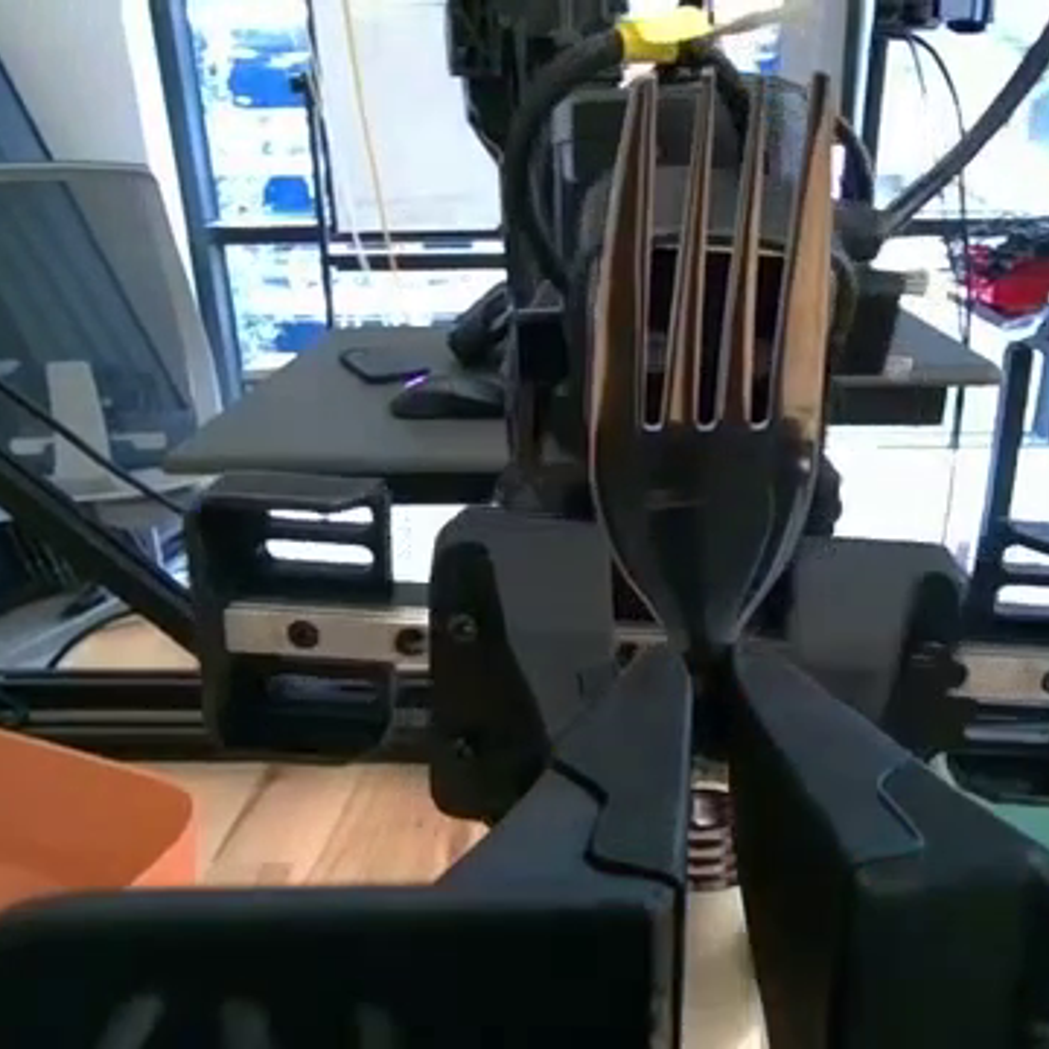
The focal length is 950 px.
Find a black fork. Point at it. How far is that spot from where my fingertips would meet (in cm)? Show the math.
Where the fingertips would meet: pixel (707, 686), depth ≈ 10.9 cm
Black fork: pixel (703, 421), depth ≈ 10.7 cm
Forward = object depth − fingertip depth = 10.7 − 10.9 = -0.2 cm
Right of the fingertips ≈ -0.1 cm
Down from the fingertips ≈ -3.0 cm
Distance = √(forward² + right² + down²) = √((-0.2)² + (-0.1)² + (-3.0)²) = 3.0 cm
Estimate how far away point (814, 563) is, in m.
0.16
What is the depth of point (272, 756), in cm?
19.0
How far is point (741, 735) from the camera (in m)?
0.09
